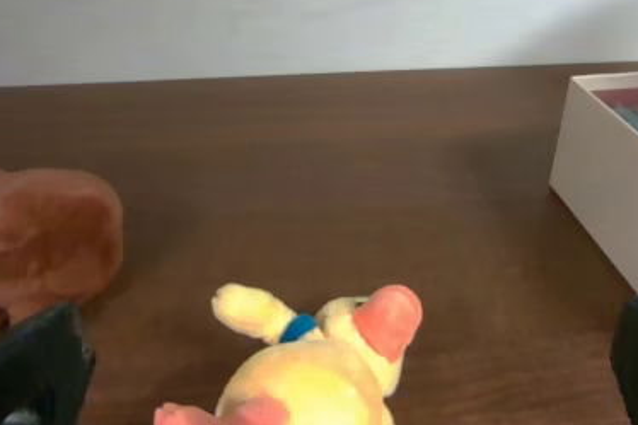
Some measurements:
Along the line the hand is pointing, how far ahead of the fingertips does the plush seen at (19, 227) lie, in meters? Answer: approximately 0.164 meters
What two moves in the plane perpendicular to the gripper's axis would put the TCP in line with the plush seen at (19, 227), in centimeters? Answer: 17.5 centimeters left, then 9.8 centimeters down
